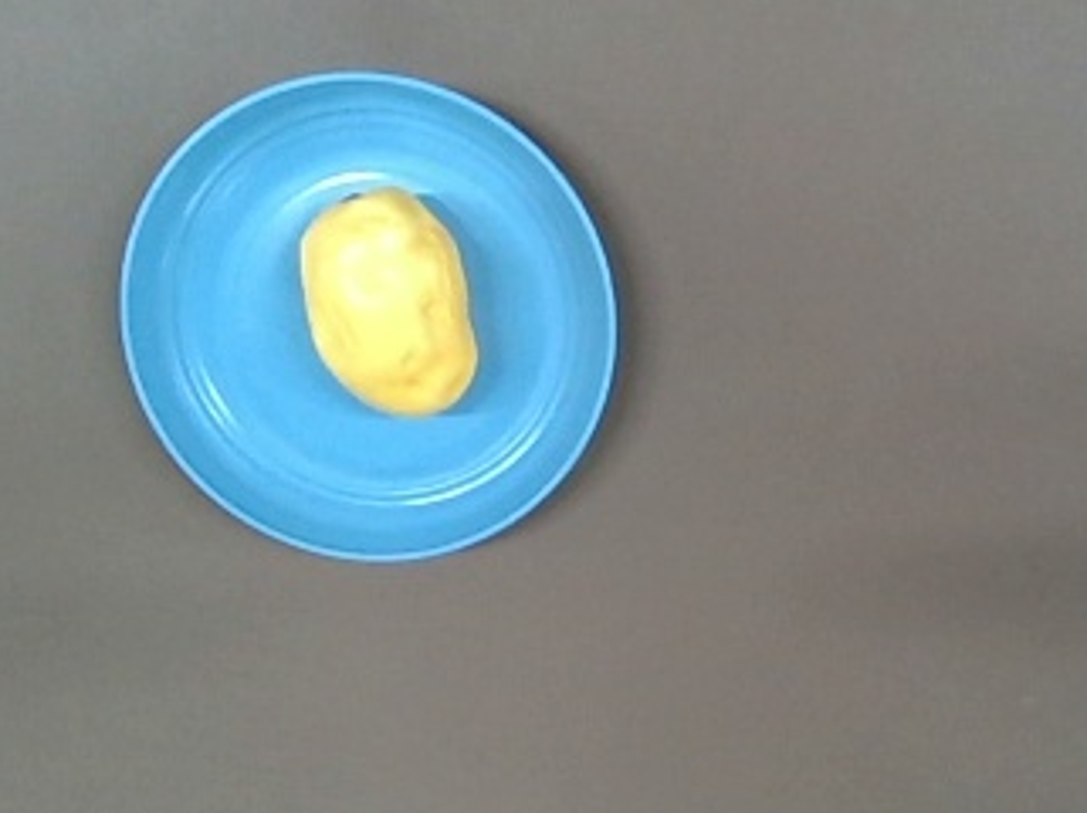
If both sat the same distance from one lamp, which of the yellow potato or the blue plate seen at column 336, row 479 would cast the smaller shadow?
the yellow potato
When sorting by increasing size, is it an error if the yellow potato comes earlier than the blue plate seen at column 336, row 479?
no
